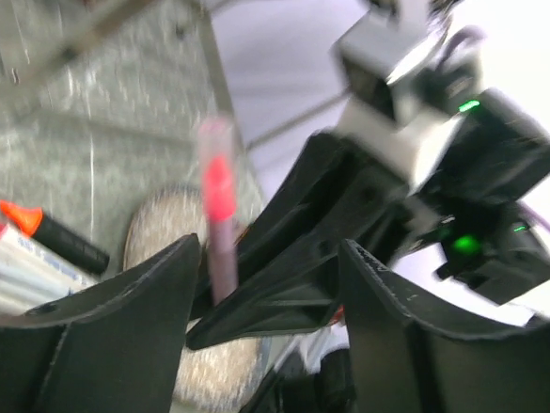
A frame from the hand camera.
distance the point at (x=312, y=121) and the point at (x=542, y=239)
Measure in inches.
21.2 in

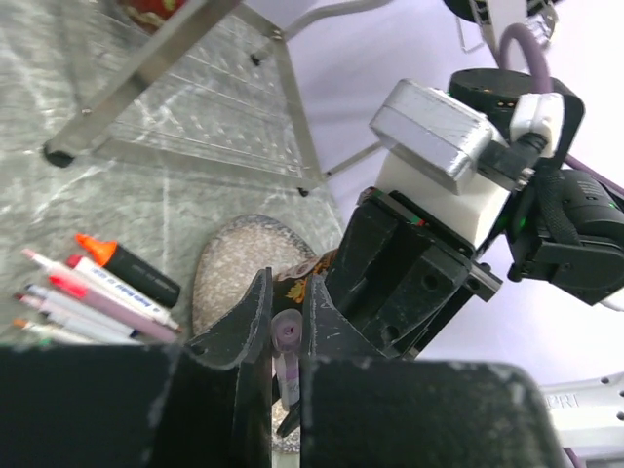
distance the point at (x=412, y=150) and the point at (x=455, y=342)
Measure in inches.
26.1 in

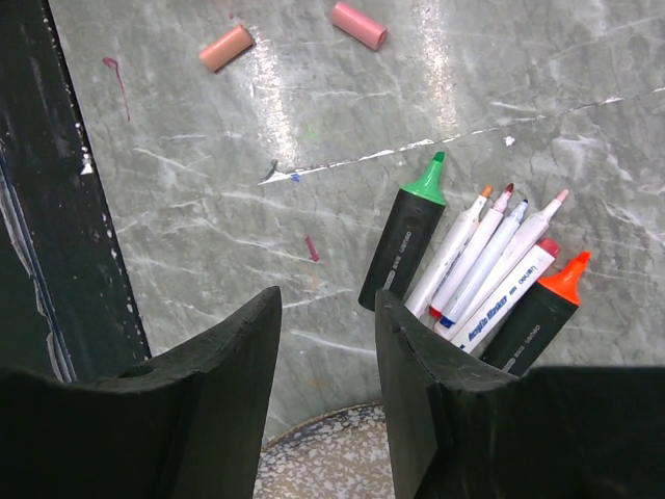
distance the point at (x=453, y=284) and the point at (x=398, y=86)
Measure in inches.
4.6 in

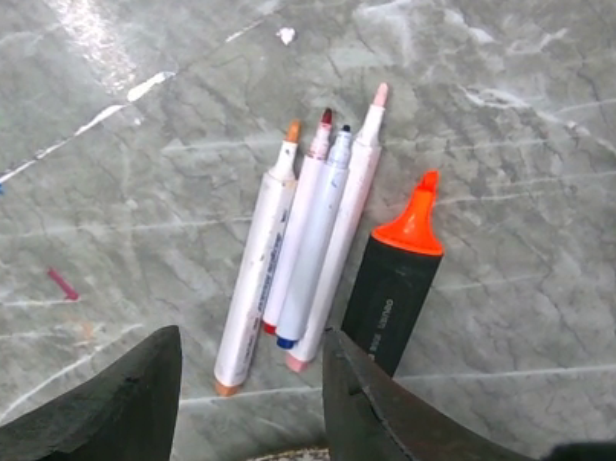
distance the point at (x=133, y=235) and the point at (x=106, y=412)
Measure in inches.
5.9 in

